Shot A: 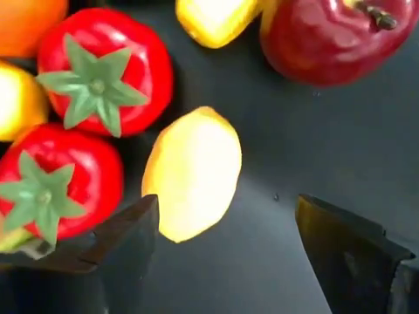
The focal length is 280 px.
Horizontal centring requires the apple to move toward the left.
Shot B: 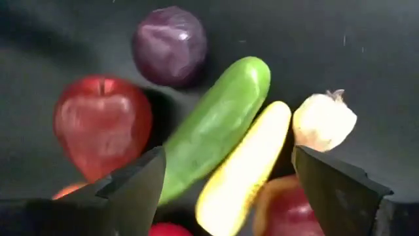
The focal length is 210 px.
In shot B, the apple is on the left.
